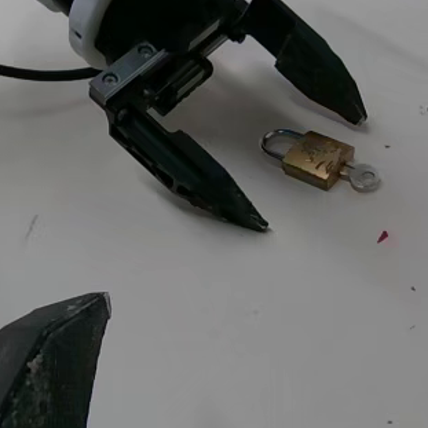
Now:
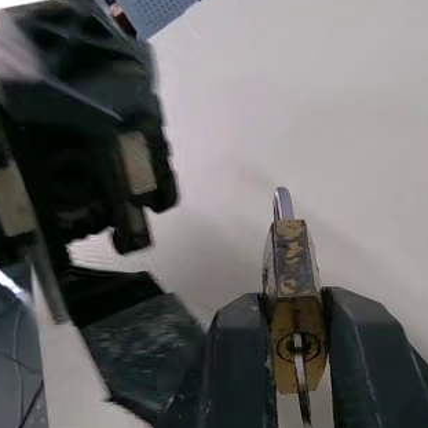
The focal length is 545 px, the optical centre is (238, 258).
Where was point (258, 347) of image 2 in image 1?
on the gripper
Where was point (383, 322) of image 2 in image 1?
on the gripper
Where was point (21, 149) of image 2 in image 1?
out of view
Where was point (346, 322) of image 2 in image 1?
on the gripper
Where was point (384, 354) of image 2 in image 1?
on the gripper
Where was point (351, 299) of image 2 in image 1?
on the gripper
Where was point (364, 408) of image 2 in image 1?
on the gripper
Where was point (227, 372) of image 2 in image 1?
on the gripper
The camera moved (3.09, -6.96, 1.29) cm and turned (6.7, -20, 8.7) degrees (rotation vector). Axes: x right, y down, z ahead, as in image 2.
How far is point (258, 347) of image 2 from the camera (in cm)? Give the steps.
In image 1: it moves with the camera, so can't triangulate
Depth by eye ≈ 7.4 cm
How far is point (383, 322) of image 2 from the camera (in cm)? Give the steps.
In image 1: it moves with the camera, so can't triangulate
Depth by eye ≈ 7.9 cm
